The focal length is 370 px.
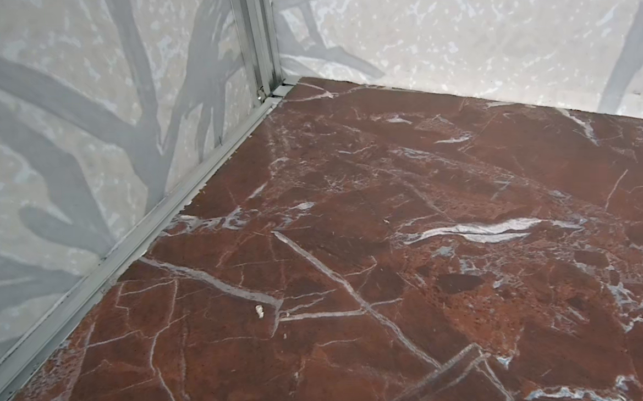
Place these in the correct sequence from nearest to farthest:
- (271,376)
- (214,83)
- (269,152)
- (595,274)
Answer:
(271,376) → (595,274) → (269,152) → (214,83)

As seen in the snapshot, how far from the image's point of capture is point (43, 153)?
283 mm

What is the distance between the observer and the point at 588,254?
0.222 m

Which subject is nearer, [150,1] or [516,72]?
[150,1]

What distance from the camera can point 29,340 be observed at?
10.75 inches

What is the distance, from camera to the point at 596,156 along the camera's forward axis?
0.297 meters

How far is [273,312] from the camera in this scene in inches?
8.47

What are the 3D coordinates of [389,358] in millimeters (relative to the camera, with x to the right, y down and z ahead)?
(36, 79, 185)

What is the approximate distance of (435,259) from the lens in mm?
232

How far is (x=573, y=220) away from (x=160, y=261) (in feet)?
0.935

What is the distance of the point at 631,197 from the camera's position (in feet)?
0.843

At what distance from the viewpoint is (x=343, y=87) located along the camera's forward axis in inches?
16.68

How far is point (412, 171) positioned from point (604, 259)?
148mm

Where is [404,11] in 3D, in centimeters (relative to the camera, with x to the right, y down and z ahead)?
(8.9, -18.3, 40.7)

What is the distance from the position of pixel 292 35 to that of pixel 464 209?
12.18 inches

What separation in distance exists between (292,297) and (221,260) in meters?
0.059

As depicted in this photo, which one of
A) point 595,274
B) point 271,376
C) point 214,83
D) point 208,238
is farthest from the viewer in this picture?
point 214,83

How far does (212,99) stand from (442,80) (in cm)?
25.8

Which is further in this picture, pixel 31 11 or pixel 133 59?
pixel 133 59

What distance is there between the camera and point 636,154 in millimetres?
294

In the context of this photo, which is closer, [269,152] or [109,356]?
[109,356]

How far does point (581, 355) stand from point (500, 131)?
213 millimetres

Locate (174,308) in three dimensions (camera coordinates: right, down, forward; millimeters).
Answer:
(-86, 61, 224)
